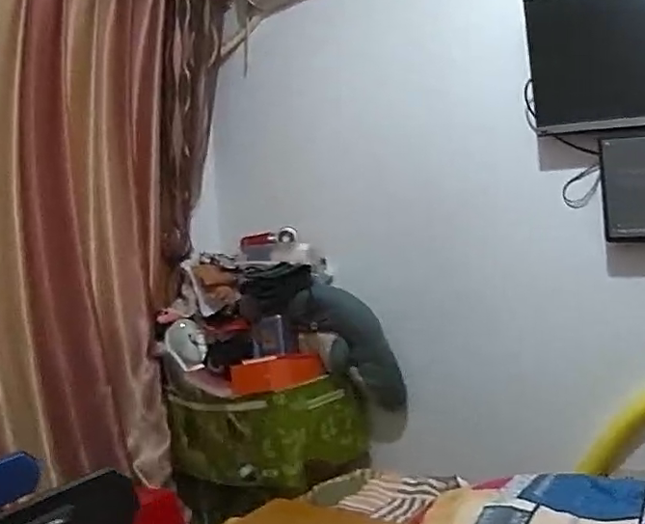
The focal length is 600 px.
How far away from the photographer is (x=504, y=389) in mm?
1732

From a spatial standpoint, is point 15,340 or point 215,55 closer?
point 15,340

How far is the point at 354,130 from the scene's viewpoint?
81.26 inches

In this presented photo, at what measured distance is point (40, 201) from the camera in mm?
1798

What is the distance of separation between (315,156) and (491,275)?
80.2cm

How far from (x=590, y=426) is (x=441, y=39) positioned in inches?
51.80

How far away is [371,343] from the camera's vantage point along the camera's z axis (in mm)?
1876

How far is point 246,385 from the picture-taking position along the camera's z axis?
1.761 meters

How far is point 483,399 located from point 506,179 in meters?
0.686

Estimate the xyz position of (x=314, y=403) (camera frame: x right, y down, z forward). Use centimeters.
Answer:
(-2.9, 43.2, 180.5)

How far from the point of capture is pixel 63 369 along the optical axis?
1723 millimetres

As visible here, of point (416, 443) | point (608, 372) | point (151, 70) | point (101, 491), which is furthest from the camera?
point (151, 70)

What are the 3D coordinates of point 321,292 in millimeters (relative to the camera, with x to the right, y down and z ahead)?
(-3, 96, 1885)

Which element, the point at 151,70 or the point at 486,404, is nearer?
the point at 486,404

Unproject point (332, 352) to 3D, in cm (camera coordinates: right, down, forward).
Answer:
(3.0, 28.4, 186.8)

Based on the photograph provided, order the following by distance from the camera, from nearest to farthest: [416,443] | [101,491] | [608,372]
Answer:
[101,491] < [608,372] < [416,443]

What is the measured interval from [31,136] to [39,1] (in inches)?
19.65

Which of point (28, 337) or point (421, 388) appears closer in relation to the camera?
point (28, 337)

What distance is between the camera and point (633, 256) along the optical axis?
1482mm

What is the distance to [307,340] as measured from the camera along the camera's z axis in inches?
74.74

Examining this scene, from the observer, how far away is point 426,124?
1.886 meters

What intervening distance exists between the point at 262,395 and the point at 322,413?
0.714ft

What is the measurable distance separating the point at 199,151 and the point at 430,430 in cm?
143.6
